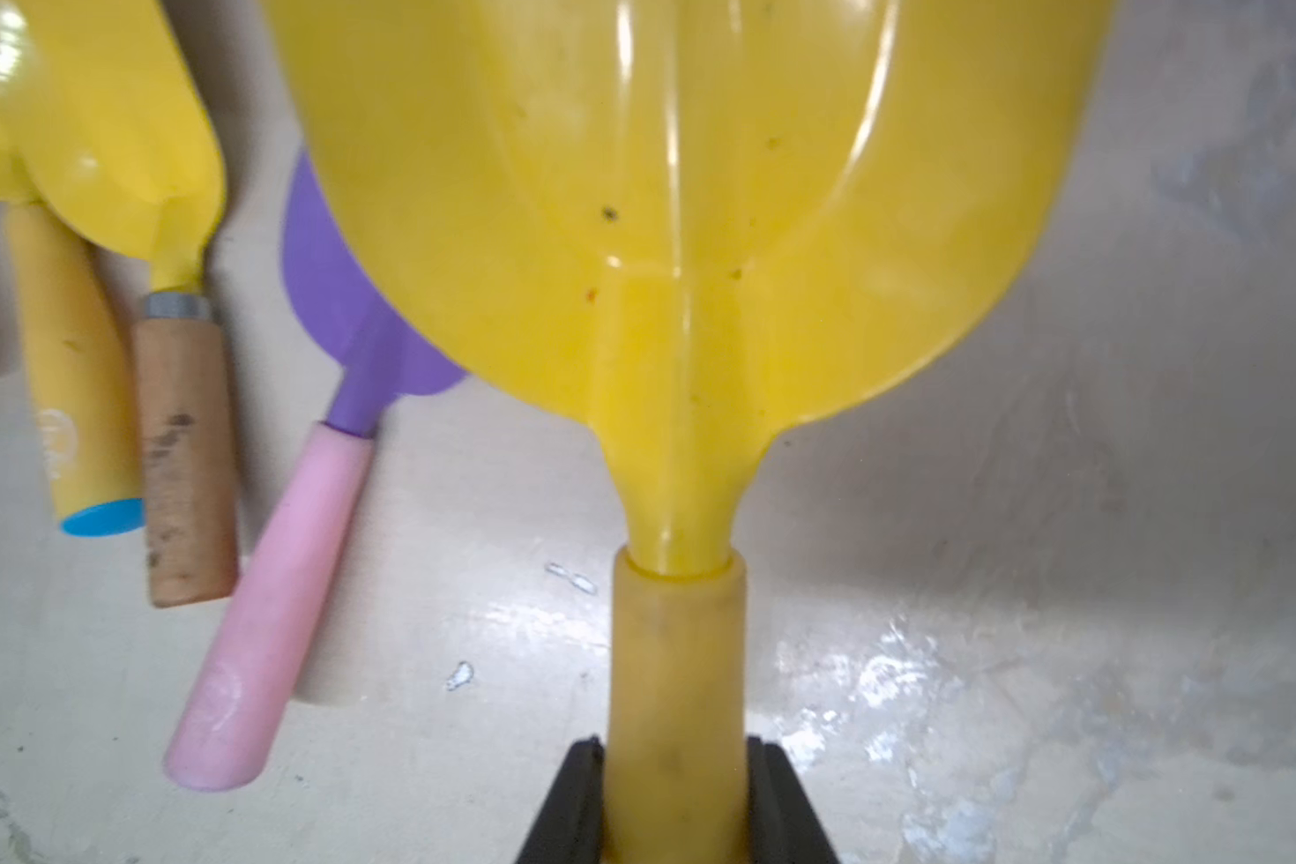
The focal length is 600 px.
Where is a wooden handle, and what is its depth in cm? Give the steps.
Location: (182, 347)
Edge pixels: (180, 319), (196, 601)
Size in the image = √((196 - 180)² + (601 - 319)²) = 282 px
Real size ≈ 7.9 cm
Depth = focal length · real size / size in the image = 600 · 7.9 / 282 = 16.8 cm
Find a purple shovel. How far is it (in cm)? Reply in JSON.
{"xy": [241, 693], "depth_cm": 16.9}
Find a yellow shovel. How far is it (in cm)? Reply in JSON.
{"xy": [88, 79], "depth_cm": 18.0}
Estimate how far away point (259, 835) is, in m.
0.214
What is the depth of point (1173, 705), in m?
0.151
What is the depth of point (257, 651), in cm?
17.0
